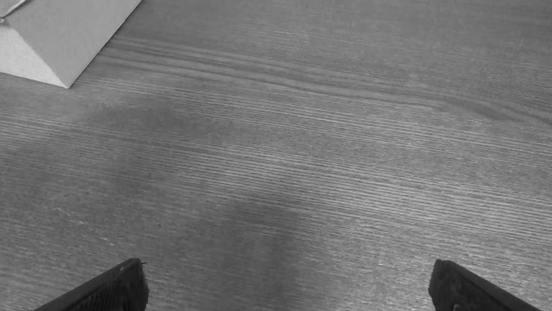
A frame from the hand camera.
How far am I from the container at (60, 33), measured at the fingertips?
That's about 0.254 metres.
